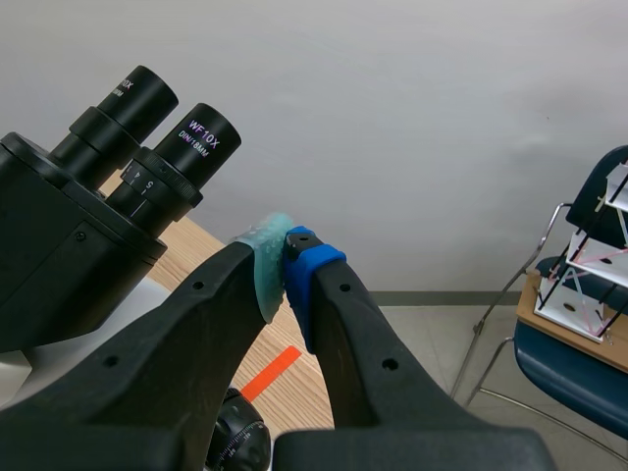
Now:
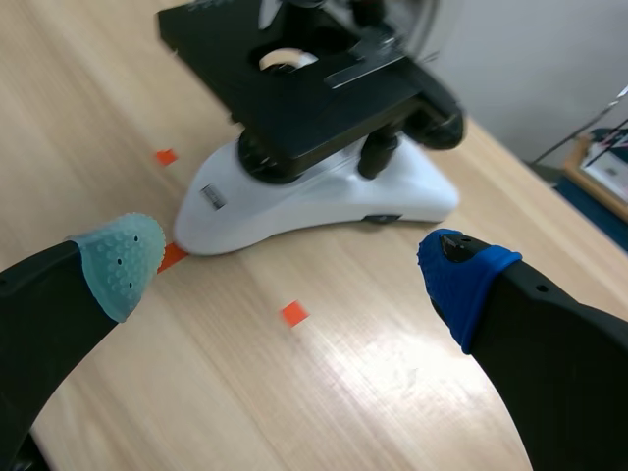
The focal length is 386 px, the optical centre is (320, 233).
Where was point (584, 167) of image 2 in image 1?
[538, 310]
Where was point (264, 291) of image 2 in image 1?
out of view
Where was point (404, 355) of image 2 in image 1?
out of view
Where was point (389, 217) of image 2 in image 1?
out of view
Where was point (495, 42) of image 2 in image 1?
[418, 201]
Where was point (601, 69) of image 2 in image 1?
[525, 204]
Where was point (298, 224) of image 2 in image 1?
out of view
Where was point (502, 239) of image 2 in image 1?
out of view
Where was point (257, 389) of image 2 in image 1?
out of view
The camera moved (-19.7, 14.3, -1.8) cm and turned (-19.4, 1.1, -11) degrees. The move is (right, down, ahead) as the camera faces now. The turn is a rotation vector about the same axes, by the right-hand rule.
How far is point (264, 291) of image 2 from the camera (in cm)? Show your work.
Match in image 1: out of view, so can't triangulate
Depth ≈ 36.2 cm
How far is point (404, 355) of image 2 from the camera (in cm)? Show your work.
Match in image 1: out of view, so can't triangulate
Depth ≈ 36.4 cm
